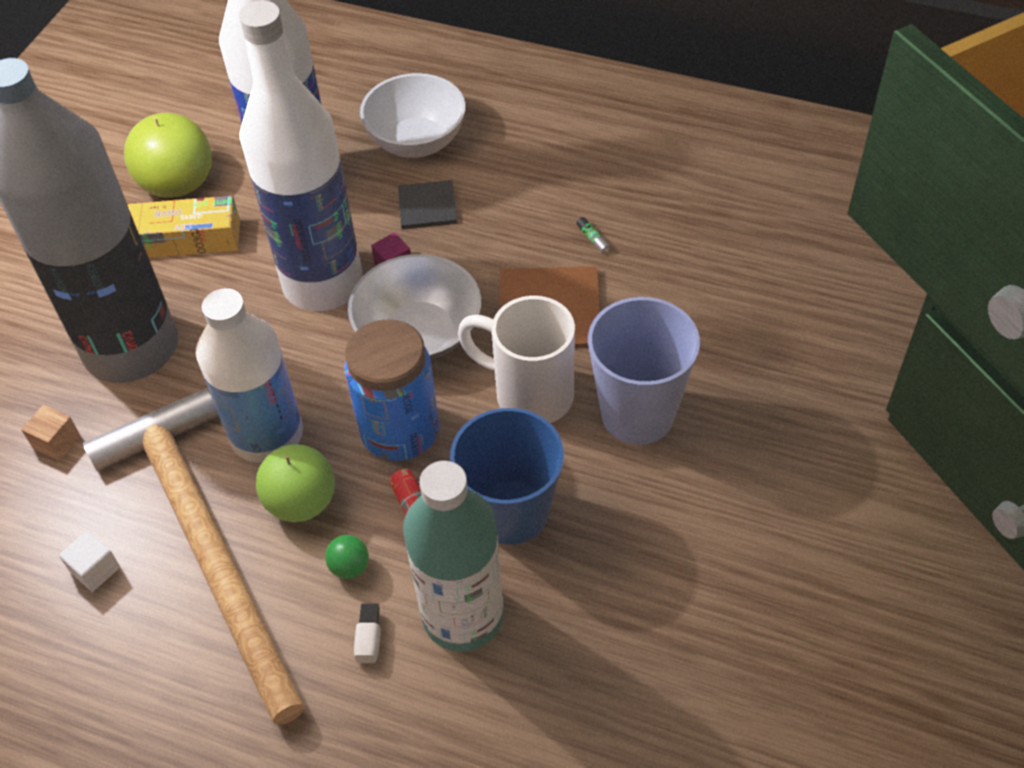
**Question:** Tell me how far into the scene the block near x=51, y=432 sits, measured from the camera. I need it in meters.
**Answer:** About 1.053 metres

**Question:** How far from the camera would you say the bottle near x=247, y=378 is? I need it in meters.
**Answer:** About 0.971 metres

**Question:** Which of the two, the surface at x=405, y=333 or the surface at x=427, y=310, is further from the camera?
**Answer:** The surface at x=427, y=310

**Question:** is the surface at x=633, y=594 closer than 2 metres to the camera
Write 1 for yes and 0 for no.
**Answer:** 1

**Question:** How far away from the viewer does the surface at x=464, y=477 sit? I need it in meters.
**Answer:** About 0.819 metres

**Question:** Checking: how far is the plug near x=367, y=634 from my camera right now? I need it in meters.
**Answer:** About 0.949 metres

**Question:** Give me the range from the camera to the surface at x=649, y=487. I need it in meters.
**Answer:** About 1.036 metres

